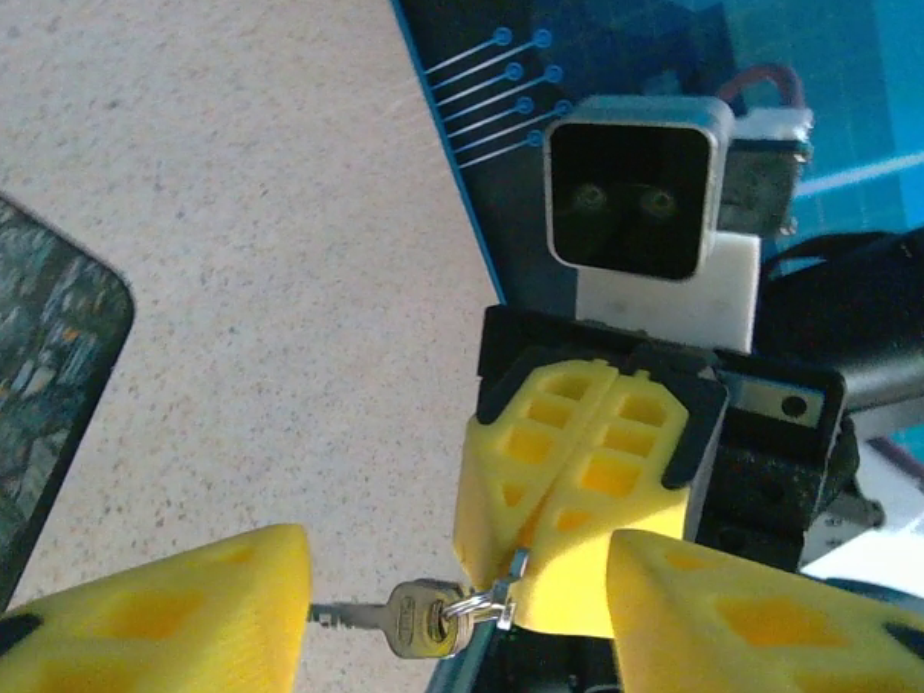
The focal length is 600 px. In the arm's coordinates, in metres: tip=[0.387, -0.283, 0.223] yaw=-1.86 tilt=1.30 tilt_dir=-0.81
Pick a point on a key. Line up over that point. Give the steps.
Key: at (422, 618)
Going straight down, the gripper lands at: (26, 595)
Offset right in the image ~ 0.019 m
Offset up in the image ~ -0.007 m
Image right, in the arm's axes = (cos(yaw), sin(yaw)) = (cos(-1.86), sin(-1.86)) = (-0.285, -0.958)
Image up, in the arm's axes = (-sin(yaw), cos(yaw)) = (0.958, -0.285)
Move = offset right * image right + offset up * image up = 0.019 * (-0.285, -0.958) + (-0.007) * (0.958, -0.285) = (-0.012, -0.016) m
New position = tip + move = (0.387, -0.283) + (-0.012, -0.016) = (0.375, -0.299) m
Distance to move = sqrt((-0.012)**2 + (-0.016)**2) = 0.02000 m
Already lined up (within 0.02 m)? 0.02000 >= 0.02, so no
